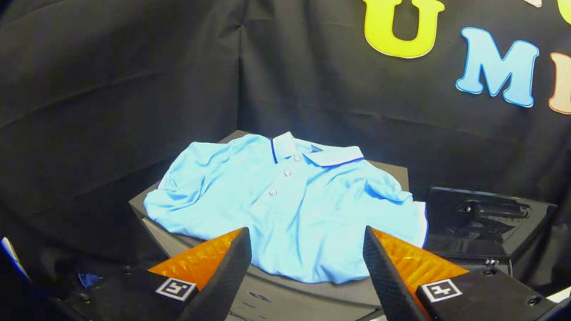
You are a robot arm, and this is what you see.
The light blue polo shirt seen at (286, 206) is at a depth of 0.295 metres.
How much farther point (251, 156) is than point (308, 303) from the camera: 0.193 metres.
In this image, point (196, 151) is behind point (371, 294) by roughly 0.211 metres.
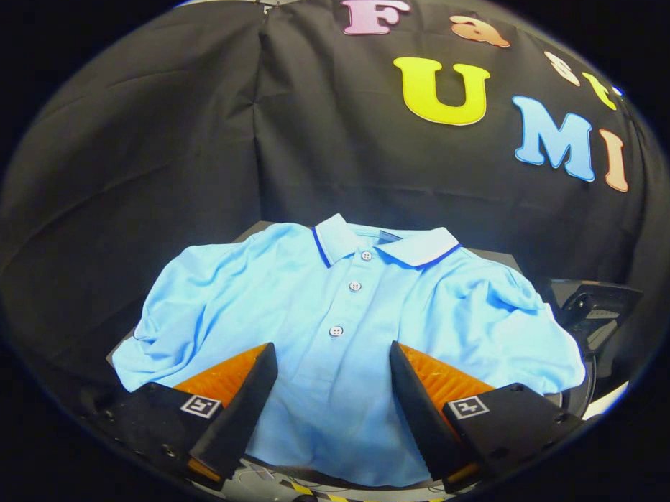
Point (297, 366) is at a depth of 0.134 metres.
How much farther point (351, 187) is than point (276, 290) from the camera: 0.541 metres.
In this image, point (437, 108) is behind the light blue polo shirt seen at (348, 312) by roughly 0.384 metres.
